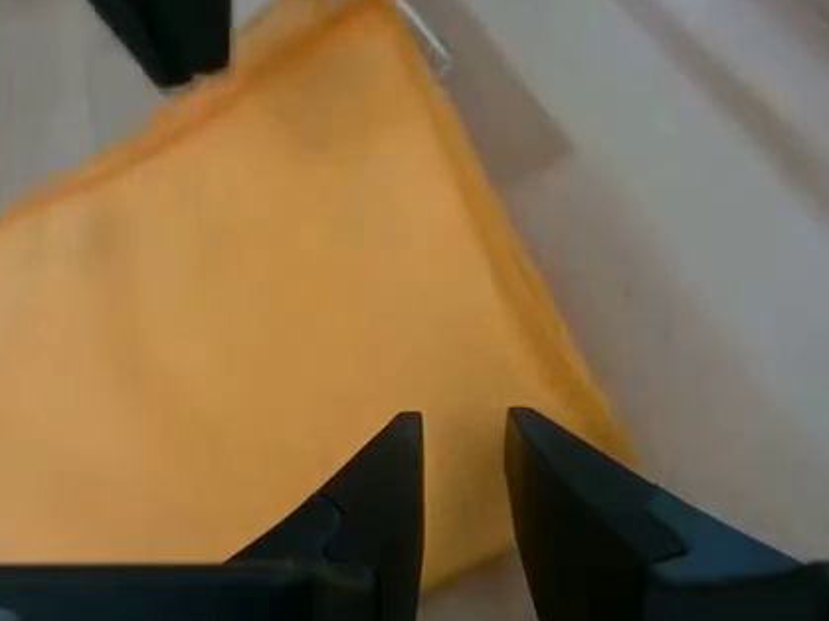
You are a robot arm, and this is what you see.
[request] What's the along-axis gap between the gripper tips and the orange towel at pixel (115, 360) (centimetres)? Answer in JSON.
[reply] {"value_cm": 6.3}
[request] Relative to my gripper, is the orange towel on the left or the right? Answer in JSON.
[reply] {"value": "left"}
